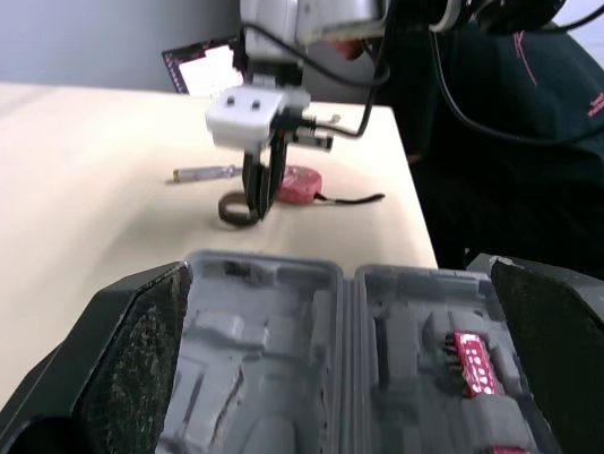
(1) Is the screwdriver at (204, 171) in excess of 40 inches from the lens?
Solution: No.
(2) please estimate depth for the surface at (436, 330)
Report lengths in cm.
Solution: 28.5
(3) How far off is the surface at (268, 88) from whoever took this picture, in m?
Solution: 0.337
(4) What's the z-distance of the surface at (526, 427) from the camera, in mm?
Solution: 223
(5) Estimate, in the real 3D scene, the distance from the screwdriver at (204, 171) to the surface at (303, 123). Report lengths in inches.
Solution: 7.7
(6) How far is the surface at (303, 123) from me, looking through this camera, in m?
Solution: 0.340
